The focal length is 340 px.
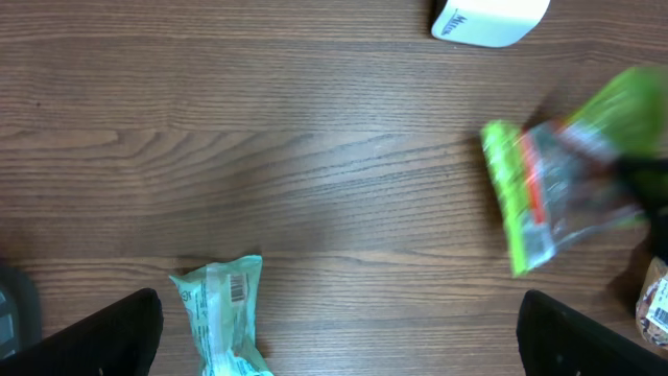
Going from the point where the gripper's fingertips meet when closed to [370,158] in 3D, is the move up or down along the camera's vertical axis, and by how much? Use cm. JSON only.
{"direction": "up", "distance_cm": 6.5}

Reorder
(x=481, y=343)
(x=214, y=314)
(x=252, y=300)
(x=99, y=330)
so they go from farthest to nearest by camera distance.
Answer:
1. (x=481, y=343)
2. (x=252, y=300)
3. (x=214, y=314)
4. (x=99, y=330)

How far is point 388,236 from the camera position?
0.351 meters

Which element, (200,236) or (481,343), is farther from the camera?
(481,343)

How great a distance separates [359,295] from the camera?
35.2cm

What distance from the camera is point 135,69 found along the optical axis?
322 millimetres

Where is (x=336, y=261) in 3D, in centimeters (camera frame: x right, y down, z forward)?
(0.1, 7.4, 34.8)

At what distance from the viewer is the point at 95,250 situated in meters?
0.327

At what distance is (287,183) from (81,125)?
0.203 m

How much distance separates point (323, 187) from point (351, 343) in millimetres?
166

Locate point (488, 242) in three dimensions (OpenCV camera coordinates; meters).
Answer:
(0.164, 0.057, 0.361)

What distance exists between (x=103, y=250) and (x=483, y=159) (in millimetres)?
394

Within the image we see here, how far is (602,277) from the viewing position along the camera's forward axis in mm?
375

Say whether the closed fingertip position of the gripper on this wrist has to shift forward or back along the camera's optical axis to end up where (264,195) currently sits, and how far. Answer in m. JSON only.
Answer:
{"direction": "forward", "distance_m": 0.243}

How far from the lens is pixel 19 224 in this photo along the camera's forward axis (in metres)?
0.320

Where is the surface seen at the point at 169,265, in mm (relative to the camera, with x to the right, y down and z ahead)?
(-164, 76, 334)

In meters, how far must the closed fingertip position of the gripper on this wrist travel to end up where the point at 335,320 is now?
0.275

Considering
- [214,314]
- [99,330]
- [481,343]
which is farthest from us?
[481,343]

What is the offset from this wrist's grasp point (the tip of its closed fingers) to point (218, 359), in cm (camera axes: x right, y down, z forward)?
(-10.2, 11.6, 20.1)

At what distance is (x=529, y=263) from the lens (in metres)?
0.320

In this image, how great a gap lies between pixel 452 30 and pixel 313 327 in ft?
1.068

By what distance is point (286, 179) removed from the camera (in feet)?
1.114

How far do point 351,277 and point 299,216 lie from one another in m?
0.083

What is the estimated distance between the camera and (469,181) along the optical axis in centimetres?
35.6

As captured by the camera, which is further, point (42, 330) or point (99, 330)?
point (42, 330)

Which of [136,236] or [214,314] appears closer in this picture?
[214,314]

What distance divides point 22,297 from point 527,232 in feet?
1.545
